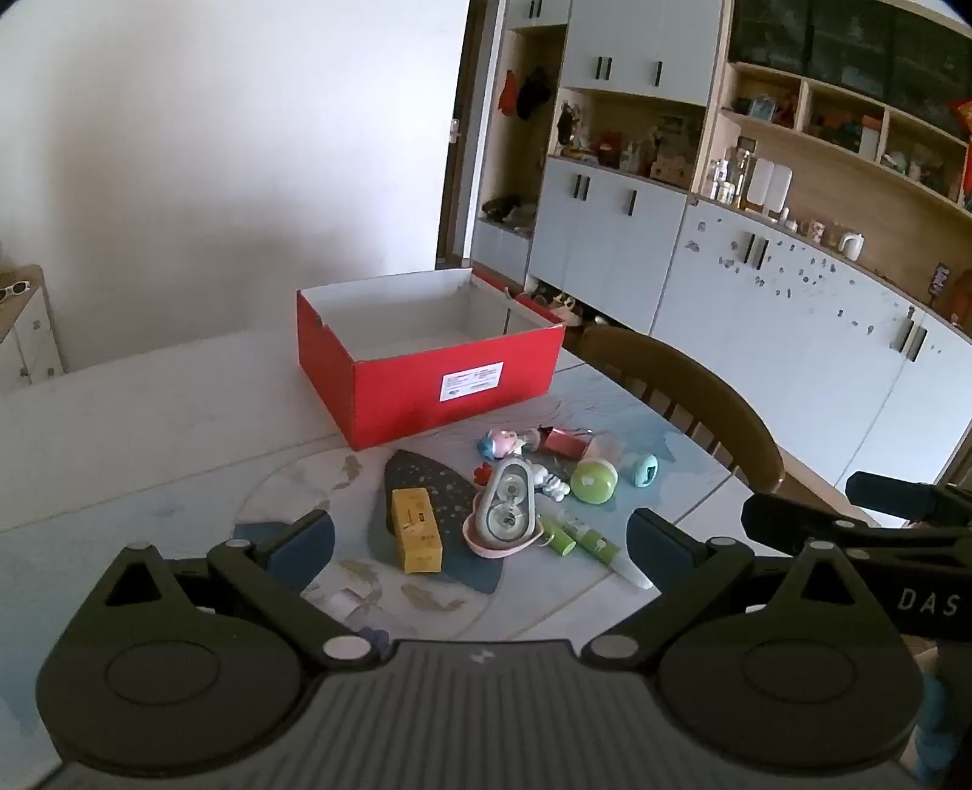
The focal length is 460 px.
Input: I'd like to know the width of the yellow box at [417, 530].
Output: Roughly 3.6 centimeters.
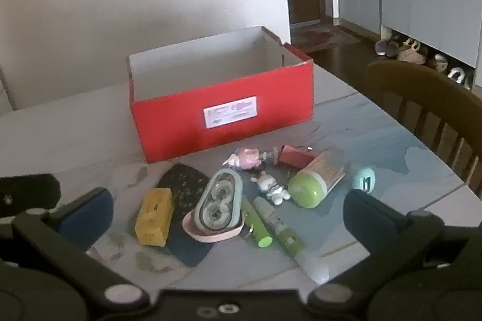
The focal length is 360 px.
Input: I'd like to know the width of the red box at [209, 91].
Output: Roughly 27.9 centimeters.
